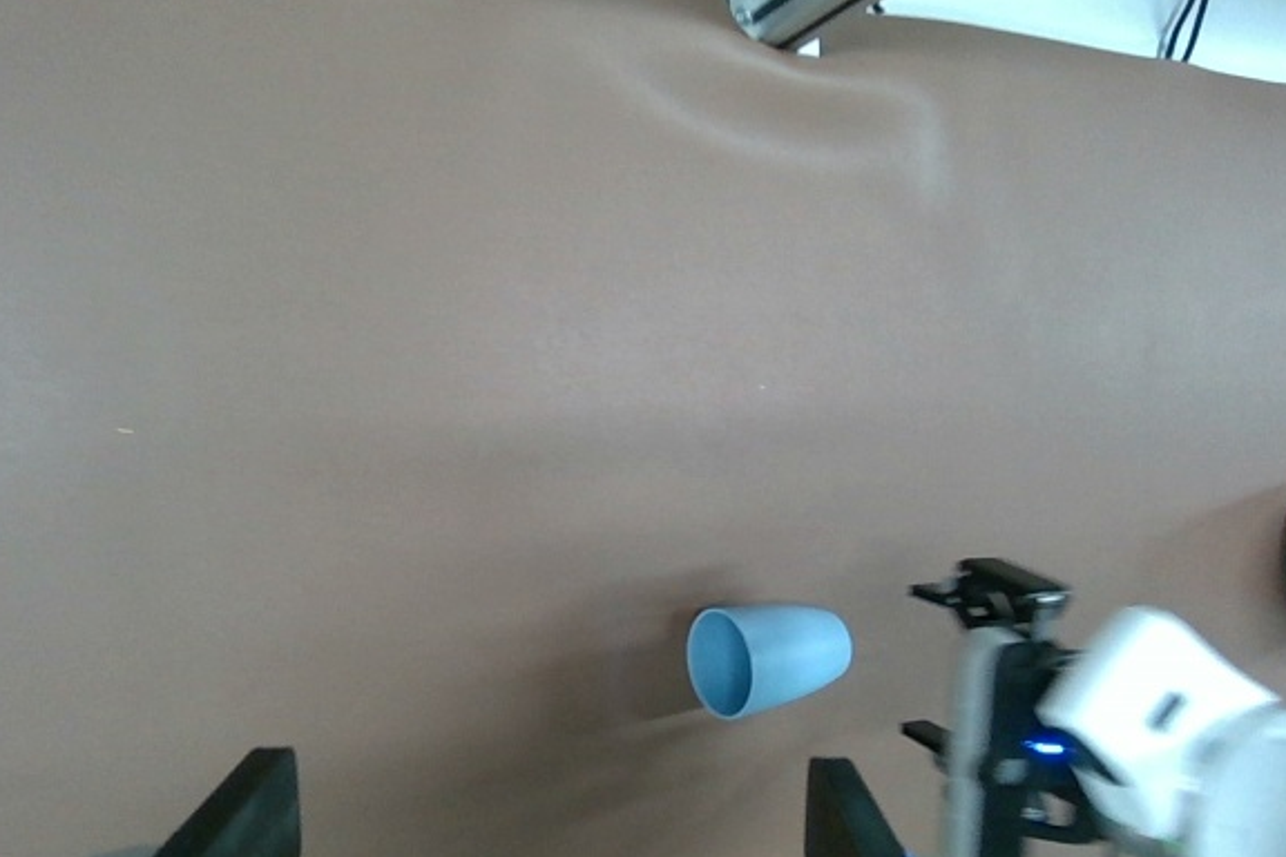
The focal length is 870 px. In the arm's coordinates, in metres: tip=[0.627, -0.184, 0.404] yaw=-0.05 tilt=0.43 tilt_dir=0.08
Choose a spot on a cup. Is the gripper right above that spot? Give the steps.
Cup: pixel (769, 659)
Going straight down, the gripper lands at: (319, 564)
Error right in the image ≈ 0.274 m
Error up in the image ≈ -0.074 m
Image right, in the arm's axes = (cos(yaw), sin(yaw)) = (cos(-0.05), sin(-0.05)) = (0.999, -0.050)
Image up, in the arm's axes = (-sin(yaw), cos(yaw)) = (0.050, 0.999)
Move = error right * image right + error up * image up = 0.274 * (0.999, -0.050) + (-0.074) * (0.050, 0.999) = (0.270, -0.088) m
Goal = tip + move = (0.627, -0.184) + (0.270, -0.088) = (0.897, -0.272) m
Distance to move = sqrt(0.270^2 + (-0.088)^2) = 0.284 m
Lined up (within 0.02 m)? 0.284 >= 0.02, so no
